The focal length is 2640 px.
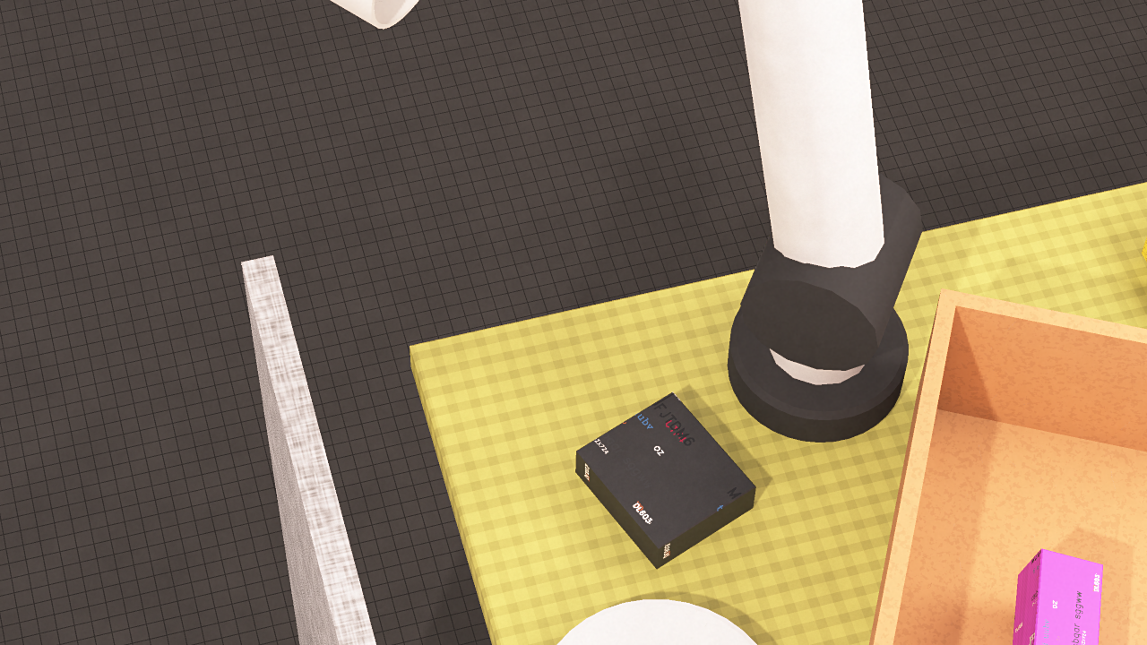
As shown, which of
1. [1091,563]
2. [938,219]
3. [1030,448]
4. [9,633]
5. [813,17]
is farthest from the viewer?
[938,219]

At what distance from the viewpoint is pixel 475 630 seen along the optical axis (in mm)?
2509

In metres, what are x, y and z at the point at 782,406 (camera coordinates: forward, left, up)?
(1.667, -0.132, -0.053)

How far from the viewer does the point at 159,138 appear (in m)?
2.833

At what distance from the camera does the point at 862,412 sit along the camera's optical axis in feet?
5.472

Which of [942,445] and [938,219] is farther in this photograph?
[938,219]

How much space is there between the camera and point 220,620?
2.510 m

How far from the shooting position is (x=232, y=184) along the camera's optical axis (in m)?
2.799

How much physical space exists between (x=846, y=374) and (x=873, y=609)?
0.152 metres

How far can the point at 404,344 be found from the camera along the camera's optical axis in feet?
8.824

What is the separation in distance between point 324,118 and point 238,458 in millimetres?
433

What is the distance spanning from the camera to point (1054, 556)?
1.572 meters

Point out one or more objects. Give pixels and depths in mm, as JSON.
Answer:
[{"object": "box", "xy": [665, 479], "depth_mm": 1642}]

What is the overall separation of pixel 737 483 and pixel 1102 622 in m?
0.239

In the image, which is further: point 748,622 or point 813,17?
point 748,622

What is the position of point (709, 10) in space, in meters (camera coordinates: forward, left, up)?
(2.946, -0.152, 0.348)

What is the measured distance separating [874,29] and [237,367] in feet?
2.672

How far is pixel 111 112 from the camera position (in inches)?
112.26
